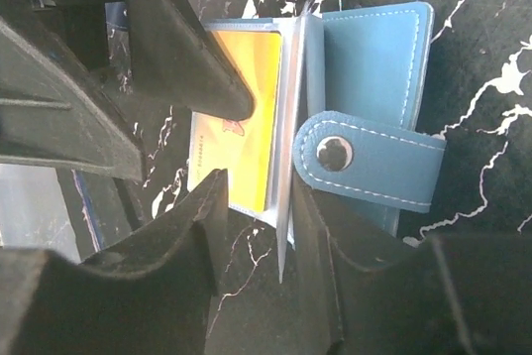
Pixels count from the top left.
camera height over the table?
5.8in
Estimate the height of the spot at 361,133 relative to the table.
1.8in
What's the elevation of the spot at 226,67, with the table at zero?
1.1in
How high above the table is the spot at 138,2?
2.2in
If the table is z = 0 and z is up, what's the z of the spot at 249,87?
0.8in
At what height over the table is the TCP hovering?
2.2in
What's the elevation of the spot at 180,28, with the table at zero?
1.7in
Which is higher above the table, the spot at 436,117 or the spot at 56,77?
The spot at 56,77
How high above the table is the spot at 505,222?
0.0in
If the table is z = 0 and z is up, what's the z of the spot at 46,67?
4.3in
